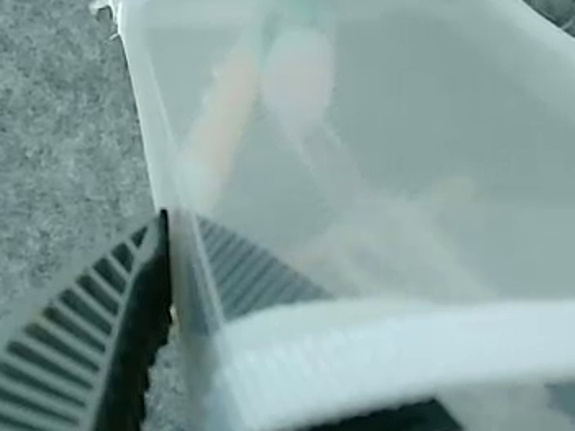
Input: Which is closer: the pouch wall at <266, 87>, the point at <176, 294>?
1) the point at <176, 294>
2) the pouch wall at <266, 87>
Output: 1
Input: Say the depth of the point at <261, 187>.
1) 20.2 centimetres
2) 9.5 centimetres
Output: 1
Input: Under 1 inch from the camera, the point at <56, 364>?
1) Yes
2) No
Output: 2
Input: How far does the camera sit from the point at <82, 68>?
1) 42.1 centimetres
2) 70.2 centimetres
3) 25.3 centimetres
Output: 3
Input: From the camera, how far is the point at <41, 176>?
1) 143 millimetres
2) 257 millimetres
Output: 2
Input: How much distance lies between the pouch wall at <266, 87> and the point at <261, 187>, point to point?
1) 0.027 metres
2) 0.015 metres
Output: 1
